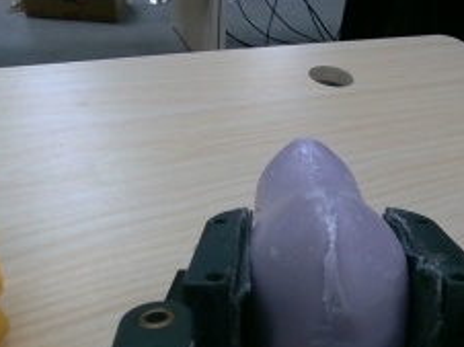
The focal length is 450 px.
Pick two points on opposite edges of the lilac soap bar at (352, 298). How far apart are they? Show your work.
Physical size ≈ 2.7 cm
Edges: (256, 292), (406, 302)
Apparent size = √((406 - 256)² + (302 - 292)²) = 150 px
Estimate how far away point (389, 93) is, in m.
0.490
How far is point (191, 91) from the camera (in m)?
0.436
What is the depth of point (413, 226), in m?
0.094
